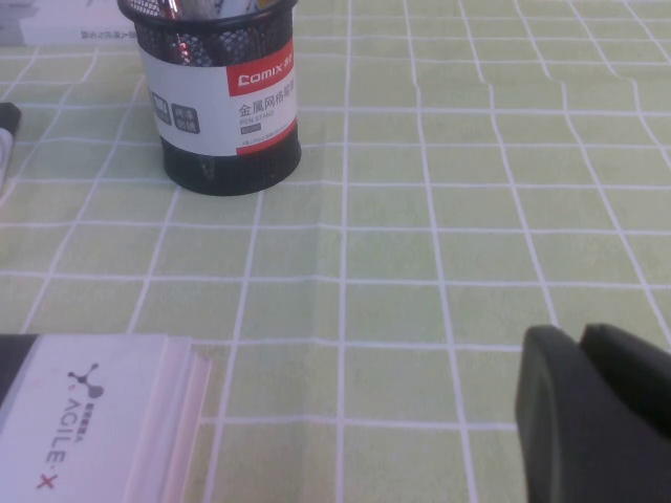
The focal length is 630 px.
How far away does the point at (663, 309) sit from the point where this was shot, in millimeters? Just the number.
291

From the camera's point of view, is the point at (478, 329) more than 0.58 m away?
no

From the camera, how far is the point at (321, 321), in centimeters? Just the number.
29

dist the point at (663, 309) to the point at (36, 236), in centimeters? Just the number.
31

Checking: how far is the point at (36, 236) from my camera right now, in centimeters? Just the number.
33

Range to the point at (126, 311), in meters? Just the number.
0.29

